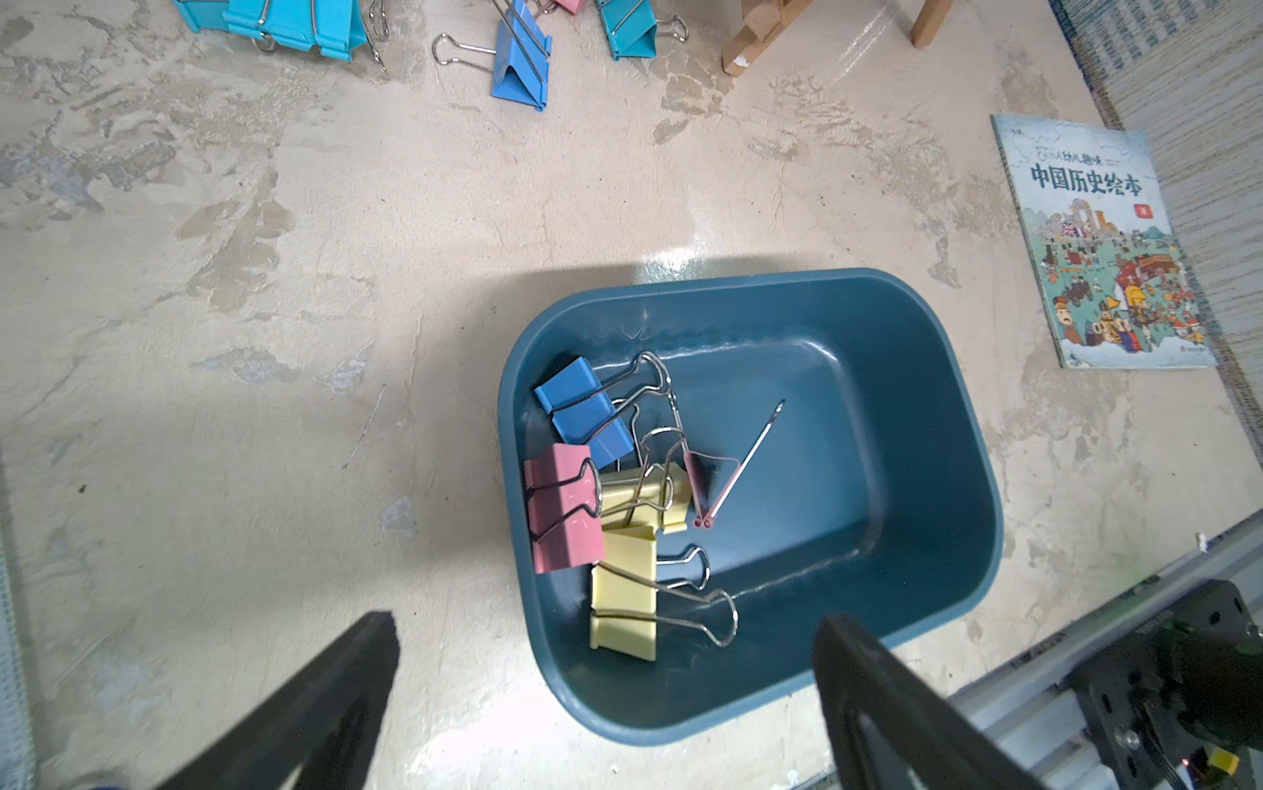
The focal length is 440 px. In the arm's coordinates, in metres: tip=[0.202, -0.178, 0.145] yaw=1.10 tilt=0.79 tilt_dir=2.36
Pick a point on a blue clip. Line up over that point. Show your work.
Blue clip: at (584, 410)
Spot straight below the gripper: (542, 576)
Gap right in the image ≈ 0.020 m
Gap up in the image ≈ 0.069 m
Image right, in the arm's axes = (cos(yaw), sin(yaw)) = (cos(1.10), sin(1.10)) = (0.454, 0.891)
Image up, in the arm's axes = (-sin(yaw), cos(yaw)) = (-0.891, 0.454)
Move = gap right · image right + gap up · image up = 0.020 · (0.454, 0.891) + 0.069 · (-0.891, 0.454) = (-0.052, 0.049) m
New position = tip + move = (0.202, -0.178) + (-0.052, 0.049) = (0.150, -0.129) m
Length of the move = √((-0.052)² + 0.049²) = 0.071 m
Lined up before the move (within 0.02 m)? 0.071 ≥ 0.02, so no
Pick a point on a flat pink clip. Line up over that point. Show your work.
Flat pink clip: at (564, 509)
Spot straight below the gripper: (542, 576)
Gap right in the image ≈ 0.008 m
Gap up in the image ≈ 0.026 m
Image right, in the arm's axes = (cos(yaw), sin(yaw)) = (cos(1.10), sin(1.10)) = (0.454, 0.891)
Image up, in the arm's axes = (-sin(yaw), cos(yaw)) = (-0.891, 0.454)
Move = gap right · image right + gap up · image up = 0.008 · (0.454, 0.891) + 0.026 · (-0.891, 0.454) = (-0.020, 0.019) m
New position = tip + move = (0.202, -0.178) + (-0.020, 0.019) = (0.182, -0.159) m
Length of the move = √((-0.020)² + 0.019²) = 0.028 m
Lined up before the move (within 0.02 m)? 0.028 ≥ 0.02, so no
